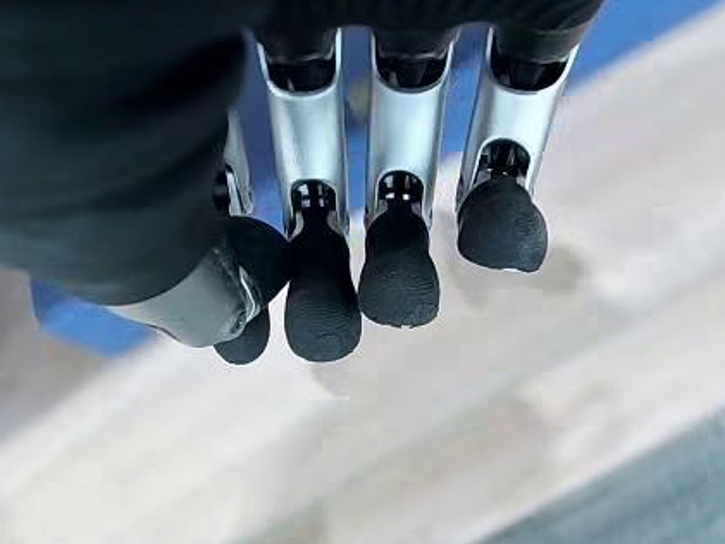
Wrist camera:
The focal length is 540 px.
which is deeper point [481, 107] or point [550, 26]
point [481, 107]
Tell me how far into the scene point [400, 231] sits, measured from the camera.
roughly 0.122 meters
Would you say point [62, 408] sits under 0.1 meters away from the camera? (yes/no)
no
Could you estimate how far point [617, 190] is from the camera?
roughly 0.219 meters
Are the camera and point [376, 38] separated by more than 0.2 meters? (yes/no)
no
